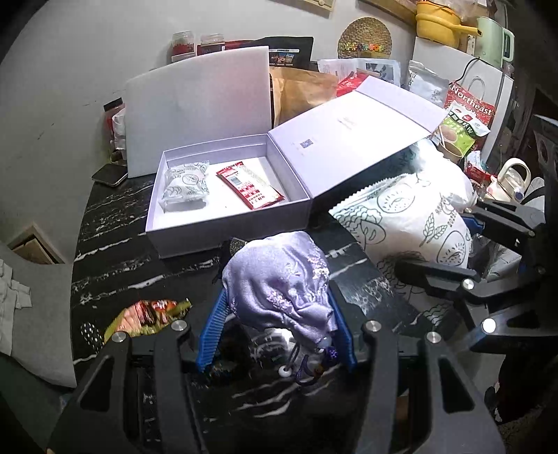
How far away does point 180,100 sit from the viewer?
0.365 metres

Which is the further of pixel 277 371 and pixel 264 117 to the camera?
pixel 264 117

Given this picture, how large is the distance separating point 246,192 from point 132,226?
21.6cm

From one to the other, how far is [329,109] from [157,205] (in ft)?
1.208

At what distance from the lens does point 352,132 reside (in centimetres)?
31.7

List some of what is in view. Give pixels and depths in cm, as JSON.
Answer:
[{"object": "dark marble table", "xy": [115, 251], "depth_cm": 28.1}, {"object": "red sachet", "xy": [248, 185], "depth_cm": 37.3}, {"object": "lilac fabric pouch", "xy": [282, 283], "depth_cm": 9.2}, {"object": "open white box", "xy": [223, 224], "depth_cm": 26.7}]

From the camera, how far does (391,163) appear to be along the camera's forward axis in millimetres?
317

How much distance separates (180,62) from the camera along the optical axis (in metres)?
0.323

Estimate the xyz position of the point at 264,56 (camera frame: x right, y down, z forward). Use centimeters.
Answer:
(-2.3, -32.8, 32.3)

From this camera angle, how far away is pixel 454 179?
0.276 m

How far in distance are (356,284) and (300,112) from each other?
37.6 cm

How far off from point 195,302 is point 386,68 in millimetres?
778

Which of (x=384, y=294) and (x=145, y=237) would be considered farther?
(x=145, y=237)

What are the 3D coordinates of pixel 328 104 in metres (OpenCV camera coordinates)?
(0.111, -0.254, 0.392)

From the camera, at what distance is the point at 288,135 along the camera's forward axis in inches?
15.11

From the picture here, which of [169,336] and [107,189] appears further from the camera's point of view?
[107,189]

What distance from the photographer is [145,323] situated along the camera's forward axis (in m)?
0.175

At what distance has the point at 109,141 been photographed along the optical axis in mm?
477
